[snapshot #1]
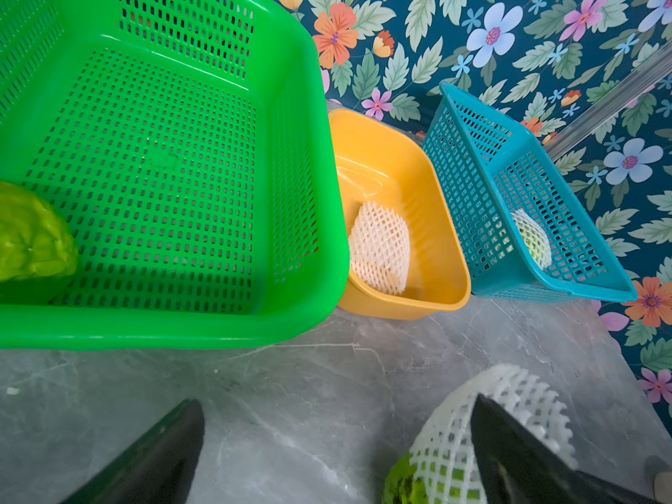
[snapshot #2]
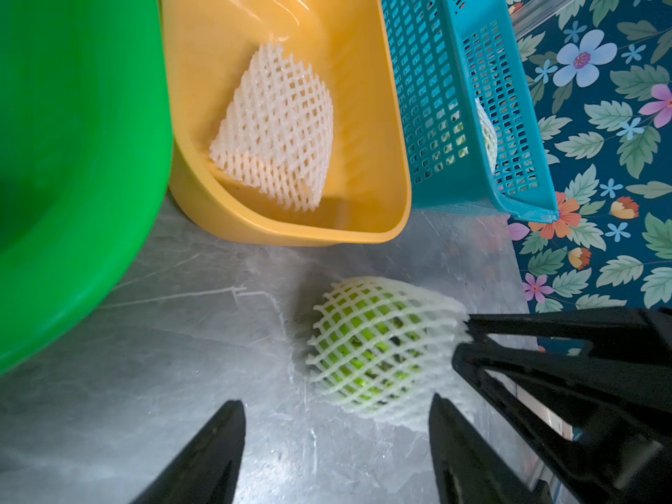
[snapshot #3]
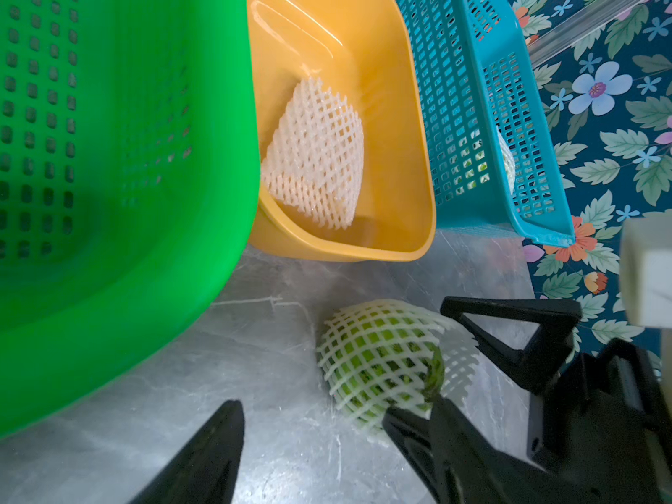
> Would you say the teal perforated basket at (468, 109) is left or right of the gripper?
Hmm, right.
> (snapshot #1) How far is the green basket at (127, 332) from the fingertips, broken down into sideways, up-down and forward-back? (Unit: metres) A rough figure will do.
Move 0.09 m left, 0.01 m up and 0.03 m forward.
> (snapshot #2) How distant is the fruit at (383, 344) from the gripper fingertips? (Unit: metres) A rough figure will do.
The fruit at (383, 344) is 0.07 m away.
